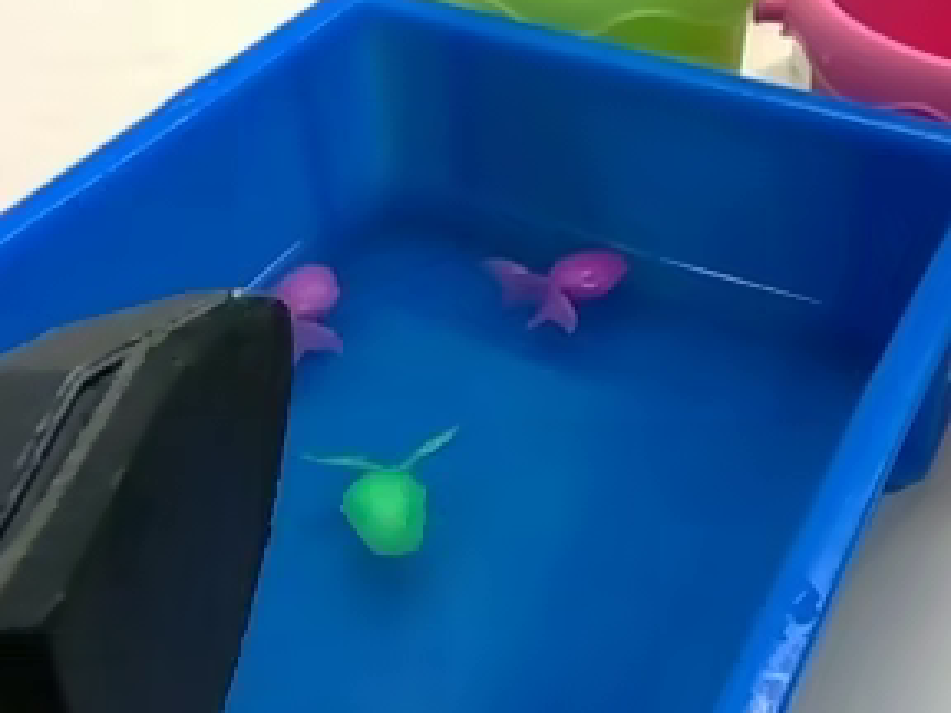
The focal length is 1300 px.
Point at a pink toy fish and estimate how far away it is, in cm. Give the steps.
Position in the image: (582, 275)
Edges: (502, 297), (611, 289)
Span in the image = sqrt((611 - 502)^2 + (297 - 289)^2) = 109 px
True span: about 3.1 cm
Depth = focal length * true span / span in the image = 1300 * 3.1 / 109 = 37.0 cm
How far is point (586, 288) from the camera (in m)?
0.355
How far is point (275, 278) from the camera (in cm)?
35.0
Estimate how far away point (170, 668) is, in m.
0.072
